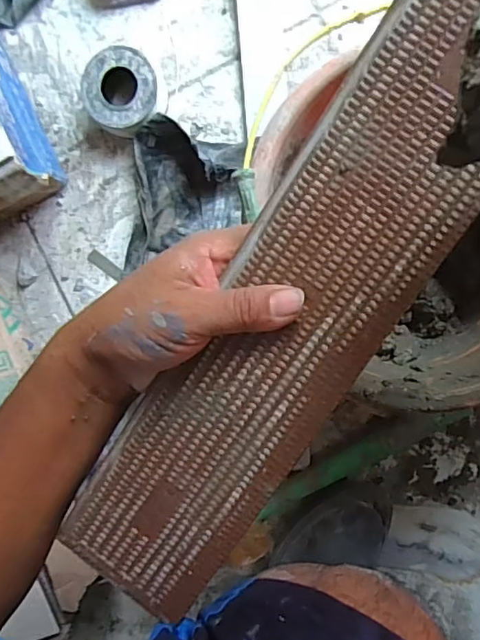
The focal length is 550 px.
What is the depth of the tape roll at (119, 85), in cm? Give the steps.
Endpoints: (119, 45), (120, 136)
Real span ≈ 10.1 cm
Span in pixels = sqrt((120 - 119)^2 + (136 - 45)^2) = 91 px
Depth = focal length * real span / span in pixels = 550 * 10.1 / 91 = 61.0 cm
